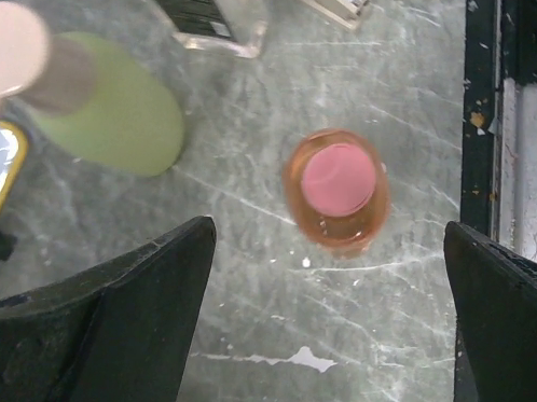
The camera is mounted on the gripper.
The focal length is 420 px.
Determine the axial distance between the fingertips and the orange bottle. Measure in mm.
31mm
